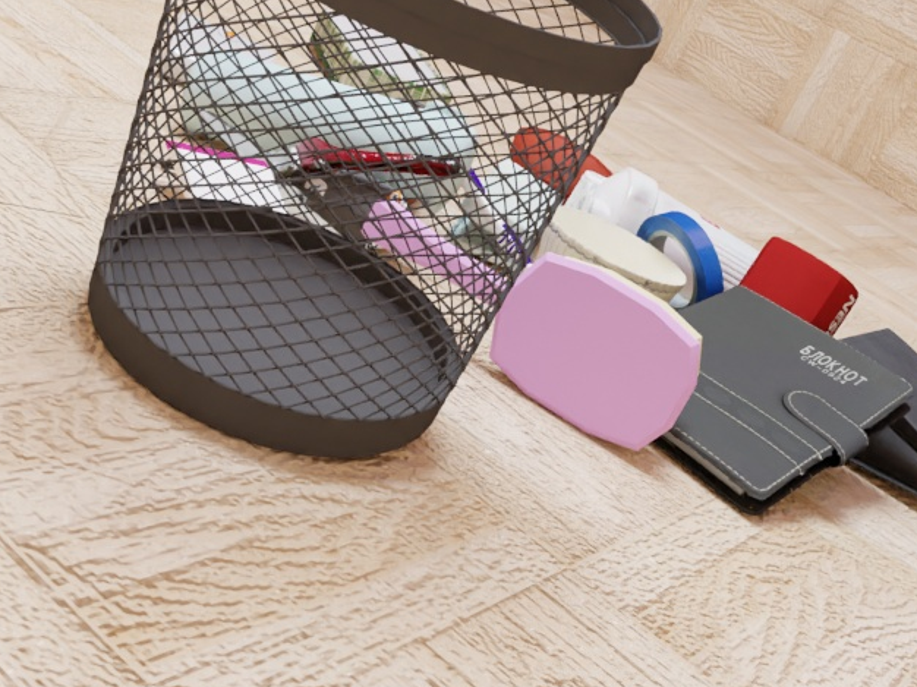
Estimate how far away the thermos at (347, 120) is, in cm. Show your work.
Edge pixels: (185, 73), (475, 156)
Physical span across the line of sight ≈ 21.6 cm
Span in the image = √((475 − 185)² + (156 − 73)²) = 302 px
Focal length ≈ 1340 px
Distance from the camera = focal length × physical span / span in the image = 1340 × 21.6 / 302 = 95.8 cm
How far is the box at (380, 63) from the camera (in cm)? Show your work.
Edge pixels: (311, 35), (451, 100)
Physical span across the line of sight ≈ 15.8 cm
Span in the image = √((451 − 311)² + (100 − 35)²) = 154 px
Distance from the camera = focal length × physical span / span in the image = 1340 × 15.8 / 154 = 137.5 cm
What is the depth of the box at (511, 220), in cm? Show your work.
Edge pixels: (526, 169), (474, 255)
Physical span across the line of sight ≈ 8.4 cm
Span in the image = √((526 − 474)² + (255 − 169)²) = 100 px
Distance from the camera = focal length × physical span / span in the image = 1340 × 8.4 / 100 = 112.6 cm
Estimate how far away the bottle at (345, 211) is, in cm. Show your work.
Edge pixels: (287, 179), (367, 218)
Physical span across the line of sight ≈ 6.1 cm
Span in the image = √((367 − 287)² + (218 − 179)²) = 89 px
Distance from the camera = focal length × physical span / span in the image = 1340 × 6.1 / 89 = 91.8 cm
